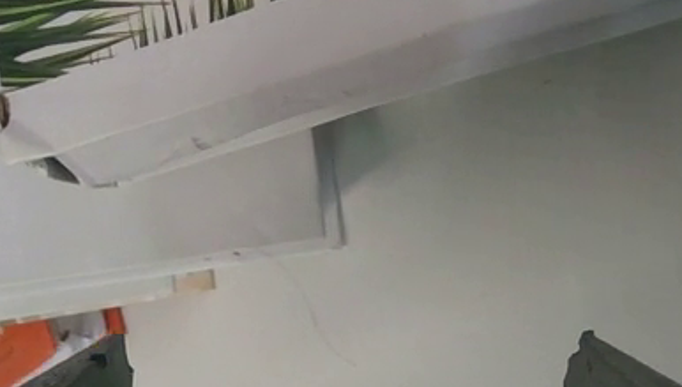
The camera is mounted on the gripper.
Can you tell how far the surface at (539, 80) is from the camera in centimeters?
roughly 20.4 centimeters
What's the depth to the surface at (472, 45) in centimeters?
roughly 16.2 centimeters
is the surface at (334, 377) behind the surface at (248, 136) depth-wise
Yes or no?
yes
